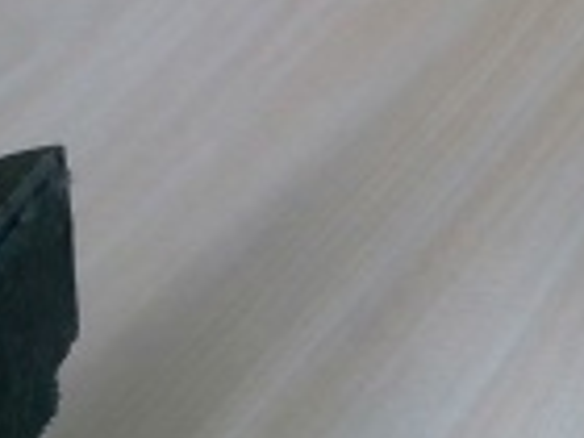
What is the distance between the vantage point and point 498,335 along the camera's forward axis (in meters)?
0.21

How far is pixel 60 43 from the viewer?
20.5cm

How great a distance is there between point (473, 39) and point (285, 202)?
0.244 ft

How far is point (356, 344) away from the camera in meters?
0.20

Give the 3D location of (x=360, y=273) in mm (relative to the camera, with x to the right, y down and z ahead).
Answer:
(15, 12, 203)

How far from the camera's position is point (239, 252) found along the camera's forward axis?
0.20m

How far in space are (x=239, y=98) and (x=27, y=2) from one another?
54mm

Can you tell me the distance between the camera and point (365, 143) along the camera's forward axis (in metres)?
0.22

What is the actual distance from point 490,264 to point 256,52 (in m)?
0.07

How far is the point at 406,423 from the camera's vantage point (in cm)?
19.2

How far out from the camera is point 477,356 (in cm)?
20.3

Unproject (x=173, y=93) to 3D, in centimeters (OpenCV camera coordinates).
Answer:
(-2.7, -2.9, 20.8)

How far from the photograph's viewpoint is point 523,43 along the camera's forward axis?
24.2 cm

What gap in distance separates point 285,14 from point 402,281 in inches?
2.89

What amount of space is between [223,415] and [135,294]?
0.03 metres

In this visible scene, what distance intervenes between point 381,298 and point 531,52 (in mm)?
87

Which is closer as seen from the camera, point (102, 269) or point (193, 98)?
point (102, 269)

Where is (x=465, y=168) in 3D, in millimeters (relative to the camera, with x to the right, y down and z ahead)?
(42, -12, 221)

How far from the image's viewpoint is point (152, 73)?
0.685ft
